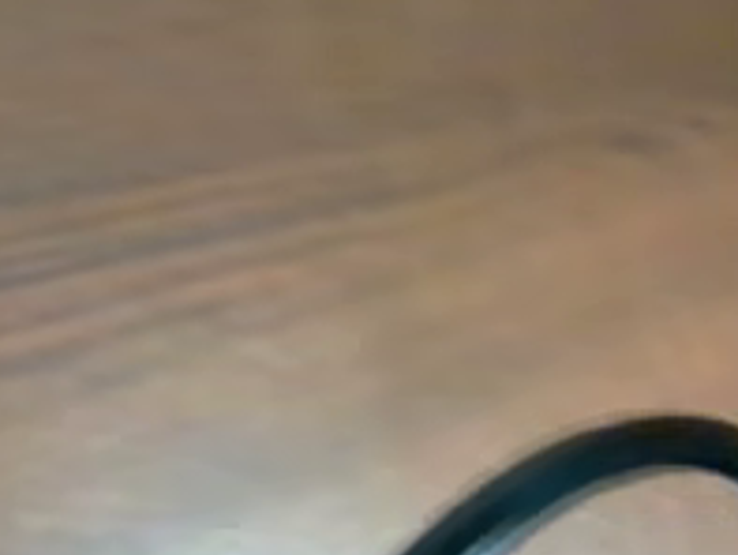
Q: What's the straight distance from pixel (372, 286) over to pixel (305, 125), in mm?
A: 53
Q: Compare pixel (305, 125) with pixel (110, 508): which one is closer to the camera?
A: pixel (110, 508)
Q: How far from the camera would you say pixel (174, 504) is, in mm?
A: 308
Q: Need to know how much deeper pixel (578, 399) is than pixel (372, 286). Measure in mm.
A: 60
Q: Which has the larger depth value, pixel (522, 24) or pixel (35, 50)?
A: pixel (522, 24)
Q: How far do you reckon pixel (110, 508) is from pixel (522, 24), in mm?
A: 258
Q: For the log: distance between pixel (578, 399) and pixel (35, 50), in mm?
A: 227
